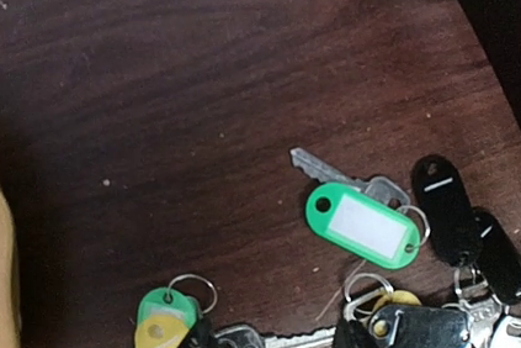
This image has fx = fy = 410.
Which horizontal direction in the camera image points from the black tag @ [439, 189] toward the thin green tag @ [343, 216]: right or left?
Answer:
left
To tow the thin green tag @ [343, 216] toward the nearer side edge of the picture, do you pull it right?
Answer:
yes
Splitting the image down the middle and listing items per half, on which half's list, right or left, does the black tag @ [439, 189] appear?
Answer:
right
